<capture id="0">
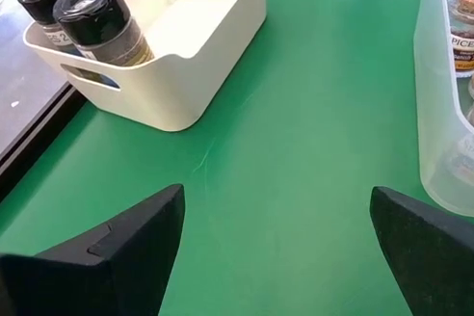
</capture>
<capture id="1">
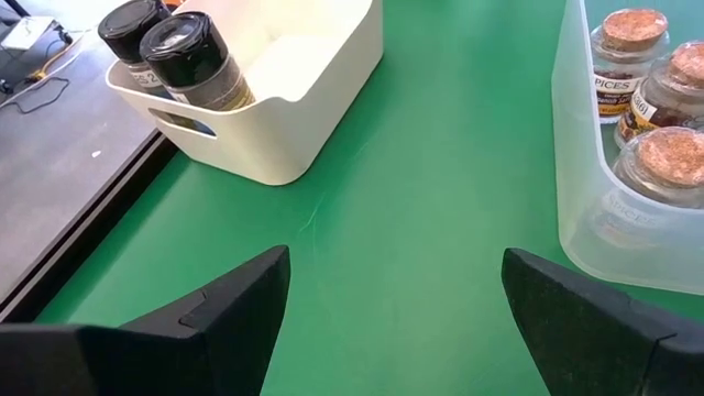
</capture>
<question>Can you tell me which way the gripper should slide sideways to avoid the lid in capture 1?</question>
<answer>right</answer>
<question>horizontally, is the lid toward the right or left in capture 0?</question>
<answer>left</answer>
